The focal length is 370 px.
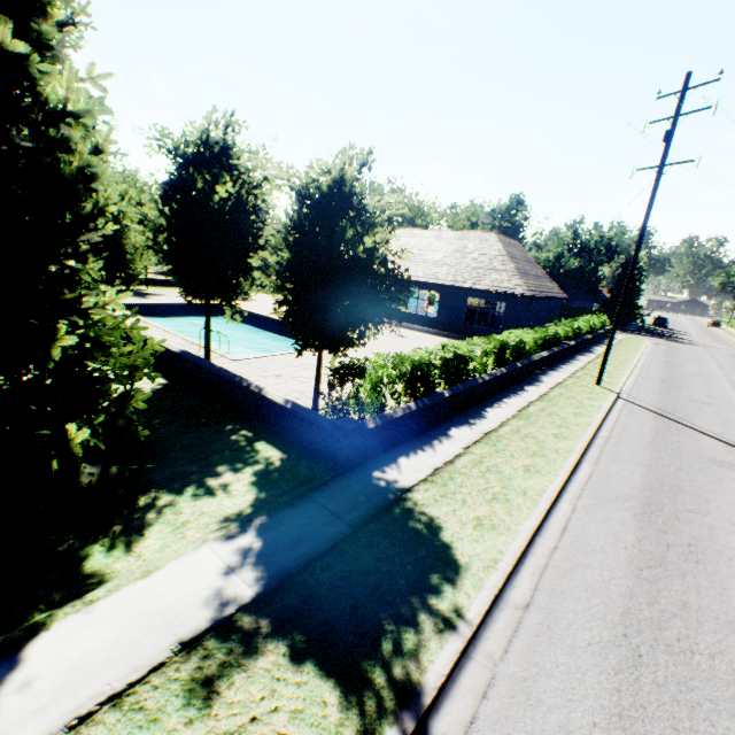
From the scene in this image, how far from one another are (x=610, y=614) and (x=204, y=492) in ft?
20.7

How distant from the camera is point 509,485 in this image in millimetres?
7512

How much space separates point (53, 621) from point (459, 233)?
32373 millimetres

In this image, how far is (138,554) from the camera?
16.2 feet

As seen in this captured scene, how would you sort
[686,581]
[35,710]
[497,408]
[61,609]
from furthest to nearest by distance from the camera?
[497,408]
[686,581]
[61,609]
[35,710]

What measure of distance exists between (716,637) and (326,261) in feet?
29.3

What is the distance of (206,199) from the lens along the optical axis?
9875 mm

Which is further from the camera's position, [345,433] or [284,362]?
[284,362]

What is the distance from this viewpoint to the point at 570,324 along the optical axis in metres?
25.9

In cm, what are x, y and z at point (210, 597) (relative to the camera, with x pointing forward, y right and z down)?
(434, -185, 272)

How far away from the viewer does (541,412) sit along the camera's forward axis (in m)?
12.1

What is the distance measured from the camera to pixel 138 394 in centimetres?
533

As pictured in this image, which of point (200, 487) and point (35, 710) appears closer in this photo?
point (35, 710)

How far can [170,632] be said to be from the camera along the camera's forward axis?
154 inches

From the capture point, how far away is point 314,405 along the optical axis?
31.3ft

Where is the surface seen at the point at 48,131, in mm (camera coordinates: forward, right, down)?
(4734, -4106, -3040)

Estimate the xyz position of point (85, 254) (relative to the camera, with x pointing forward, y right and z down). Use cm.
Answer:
(522, -400, -161)

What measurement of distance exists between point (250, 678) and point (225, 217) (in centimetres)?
1054

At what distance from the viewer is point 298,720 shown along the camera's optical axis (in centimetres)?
328

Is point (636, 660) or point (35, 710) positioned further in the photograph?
point (636, 660)

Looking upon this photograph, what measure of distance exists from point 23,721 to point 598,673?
18.3 ft

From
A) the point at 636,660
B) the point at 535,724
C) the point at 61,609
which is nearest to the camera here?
the point at 535,724

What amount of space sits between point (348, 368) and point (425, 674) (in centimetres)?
569
